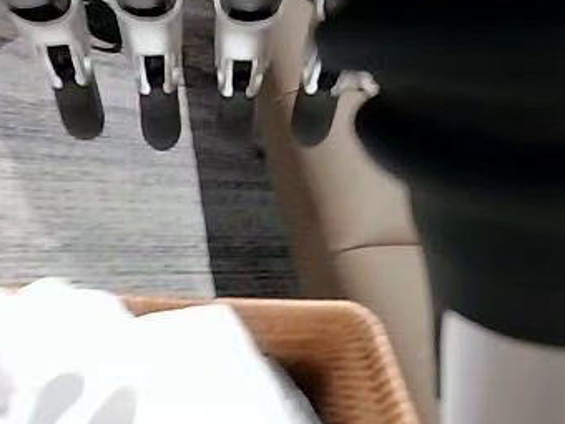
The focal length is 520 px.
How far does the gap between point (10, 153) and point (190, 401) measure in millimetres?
613

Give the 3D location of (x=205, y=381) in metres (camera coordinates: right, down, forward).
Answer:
(-0.039, 0.087, 0.254)

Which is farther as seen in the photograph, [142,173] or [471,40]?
[142,173]

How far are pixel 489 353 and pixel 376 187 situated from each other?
1.423 ft

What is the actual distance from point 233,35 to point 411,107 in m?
0.097

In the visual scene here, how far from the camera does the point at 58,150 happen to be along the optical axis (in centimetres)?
76.0

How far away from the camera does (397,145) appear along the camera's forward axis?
3.00 inches

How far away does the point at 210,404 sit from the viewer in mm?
245

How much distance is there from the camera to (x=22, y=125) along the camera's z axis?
0.768m

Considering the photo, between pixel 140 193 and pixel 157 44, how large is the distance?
62.6cm

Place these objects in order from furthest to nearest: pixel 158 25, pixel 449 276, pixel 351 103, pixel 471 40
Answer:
pixel 351 103 > pixel 158 25 > pixel 449 276 > pixel 471 40

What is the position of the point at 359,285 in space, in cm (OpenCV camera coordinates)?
(6.4, 6.2, 44.3)

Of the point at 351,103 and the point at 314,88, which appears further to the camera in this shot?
the point at 351,103

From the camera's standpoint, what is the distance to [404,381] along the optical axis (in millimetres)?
370

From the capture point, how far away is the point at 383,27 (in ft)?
0.221

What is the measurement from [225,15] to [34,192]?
2.045 ft

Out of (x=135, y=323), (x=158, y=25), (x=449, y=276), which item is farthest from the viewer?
(x=135, y=323)

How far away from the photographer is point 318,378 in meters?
0.407

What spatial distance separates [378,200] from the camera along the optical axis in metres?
0.513

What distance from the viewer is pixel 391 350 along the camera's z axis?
0.387 meters

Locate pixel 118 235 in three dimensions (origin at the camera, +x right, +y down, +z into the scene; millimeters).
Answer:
(-223, 30, 690)

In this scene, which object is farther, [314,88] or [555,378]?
[314,88]

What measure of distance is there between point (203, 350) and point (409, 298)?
0.684 feet
